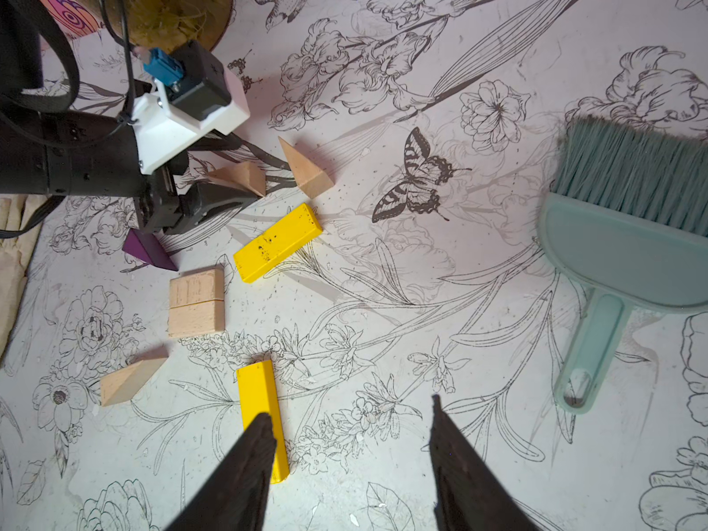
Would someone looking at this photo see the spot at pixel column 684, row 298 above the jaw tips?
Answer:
yep
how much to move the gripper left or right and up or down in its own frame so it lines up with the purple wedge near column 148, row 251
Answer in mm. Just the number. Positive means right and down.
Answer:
(-222, 49)
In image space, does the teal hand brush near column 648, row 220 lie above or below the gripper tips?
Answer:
above
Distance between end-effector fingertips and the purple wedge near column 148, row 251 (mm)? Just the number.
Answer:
323
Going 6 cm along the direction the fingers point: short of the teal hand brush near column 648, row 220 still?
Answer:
yep
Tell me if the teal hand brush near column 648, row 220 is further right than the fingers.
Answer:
yep
